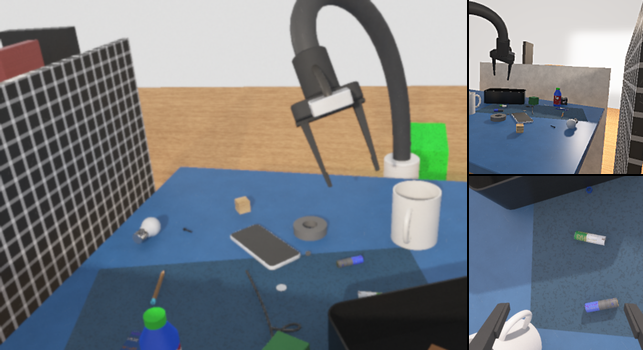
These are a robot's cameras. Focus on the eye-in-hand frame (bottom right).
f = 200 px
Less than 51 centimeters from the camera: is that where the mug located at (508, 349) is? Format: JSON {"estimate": true}
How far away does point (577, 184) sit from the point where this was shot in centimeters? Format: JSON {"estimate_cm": 32.0}
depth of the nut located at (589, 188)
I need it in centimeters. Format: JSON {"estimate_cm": 33.1}
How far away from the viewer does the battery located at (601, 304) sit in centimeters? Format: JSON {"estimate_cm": 30.1}
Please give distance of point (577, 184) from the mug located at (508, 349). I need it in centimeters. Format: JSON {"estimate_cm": 26.3}
